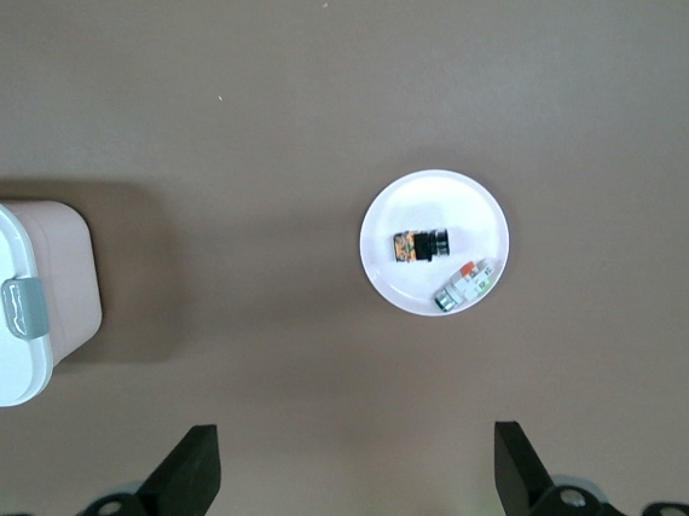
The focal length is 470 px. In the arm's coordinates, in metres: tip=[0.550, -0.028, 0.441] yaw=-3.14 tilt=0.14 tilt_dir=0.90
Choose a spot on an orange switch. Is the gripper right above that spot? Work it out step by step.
Orange switch: pixel (422, 245)
Going straight down, the gripper lands at: (405, 232)
Offset right in the picture ~ 0.022 m
Offset up in the picture ~ -0.014 m
Picture right, in the arm's axes = (cos(yaw), sin(yaw)) = (cos(-3.14), sin(-3.14)) = (-1.000, -0.002)
Picture up, in the arm's axes = (-sin(yaw), cos(yaw)) = (0.002, -1.000)
Move = offset right * picture right + offset up * picture up = 0.022 * (-1.000, -0.002) + (-0.014) * (0.002, -1.000) = (-0.022, 0.014) m
Goal = tip + move = (0.550, -0.028) + (-0.022, 0.014) = (0.528, -0.014) m
Distance to move = sqrt((-0.022)**2 + 0.014**2) = 0.026 m
Lined up (within 0.02 m)? 0.026 >= 0.02, so no
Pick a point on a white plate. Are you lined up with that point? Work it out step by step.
White plate: pixel (422, 201)
Going straight down, the gripper lands at: (405, 232)
Offset right in the picture ~ 0.021 m
Offset up in the picture ~ 0.039 m
Picture right, in the arm's axes = (cos(yaw), sin(yaw)) = (cos(-3.14), sin(-3.14)) = (-1.000, -0.002)
Picture up, in the arm's axes = (-sin(yaw), cos(yaw)) = (0.002, -1.000)
Move = offset right * picture right + offset up * picture up = 0.021 * (-1.000, -0.002) + 0.039 * (0.002, -1.000) = (-0.021, -0.039) m
Goal = tip + move = (0.550, -0.028) + (-0.021, -0.039) = (0.529, -0.067) m
Distance to move = sqrt((-0.021)**2 + (-0.039)**2) = 0.044 m
Lined up (within 0.02 m)? 0.044 >= 0.02, so no
